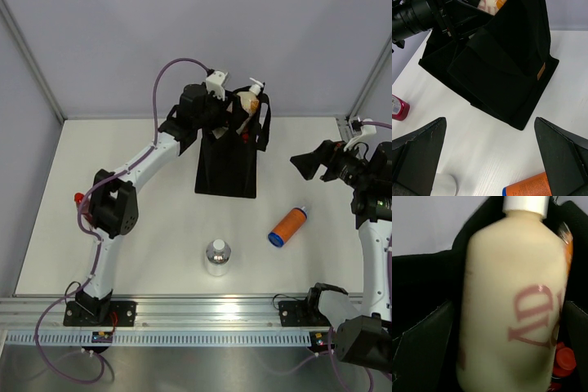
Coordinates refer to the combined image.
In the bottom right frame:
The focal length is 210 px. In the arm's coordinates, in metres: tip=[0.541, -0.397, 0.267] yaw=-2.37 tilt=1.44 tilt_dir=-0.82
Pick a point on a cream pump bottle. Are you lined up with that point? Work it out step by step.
Cream pump bottle: pixel (512, 274)
Where the gripper would land if lowered straight down: (509, 307)
Error right in the picture ≈ -0.006 m
Error up in the picture ≈ 0.002 m
Picture right, in the arm's axes = (cos(yaw), sin(yaw)) = (cos(-2.37), sin(-2.37)) = (-0.717, -0.697)
Picture up, in the arm's axes = (-sin(yaw), cos(yaw)) = (0.697, -0.717)
Move = error right × picture right + error up × picture up = -0.006 × (-0.717, -0.697) + 0.002 × (0.697, -0.717) = (0.006, 0.003) m
Target = tip + move = (0.541, -0.397) + (0.006, 0.003) = (0.547, -0.394) m
Distance to move = √(0.006² + 0.003²) = 0.007 m
Lined up (within 0.02 m)? 0.007 < 0.02, so yes
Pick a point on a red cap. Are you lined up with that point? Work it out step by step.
Red cap: pixel (561, 359)
Where the gripper would land if lowered straight down: (509, 307)
Error right in the picture ≈ 0.058 m
Error up in the picture ≈ -0.024 m
Picture right, in the arm's axes = (cos(yaw), sin(yaw)) = (cos(-2.37), sin(-2.37)) = (-0.717, -0.697)
Picture up, in the arm's axes = (-sin(yaw), cos(yaw)) = (0.697, -0.717)
Move = error right × picture right + error up × picture up = 0.058 × (-0.717, -0.697) + (-0.024) × (0.697, -0.717) = (-0.058, -0.023) m
Target = tip + move = (0.541, -0.397) + (-0.058, -0.023) = (0.483, -0.420) m
Distance to move = √((-0.058)² + (-0.023)²) = 0.062 m
Lined up (within 0.02 m)? 0.062 ≥ 0.02, so no
